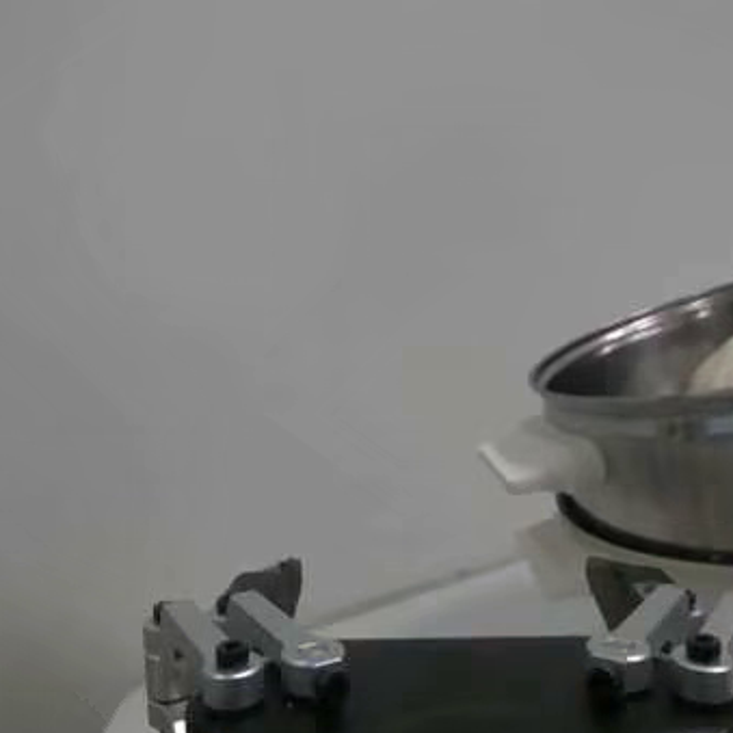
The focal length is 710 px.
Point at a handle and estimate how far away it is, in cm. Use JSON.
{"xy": [543, 459], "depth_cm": 33.4}
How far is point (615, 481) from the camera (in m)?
0.318
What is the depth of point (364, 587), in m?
0.692
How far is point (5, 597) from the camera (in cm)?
66.2
